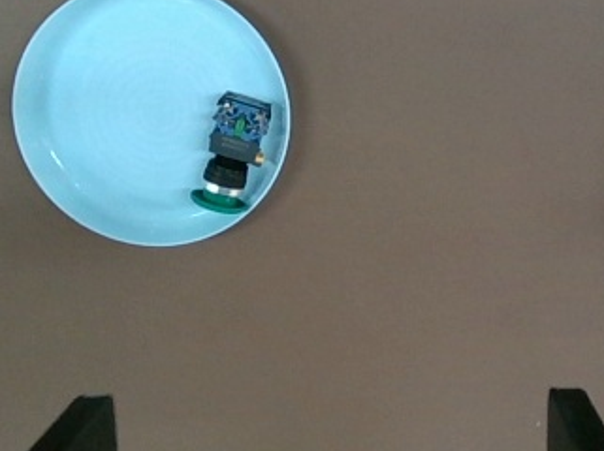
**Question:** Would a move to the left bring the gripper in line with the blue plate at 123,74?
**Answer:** yes

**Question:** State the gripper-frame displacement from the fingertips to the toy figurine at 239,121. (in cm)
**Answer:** 8.5 cm left; 3.9 cm up; 32.6 cm forward

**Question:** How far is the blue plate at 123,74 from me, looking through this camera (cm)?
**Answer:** 50.1 cm

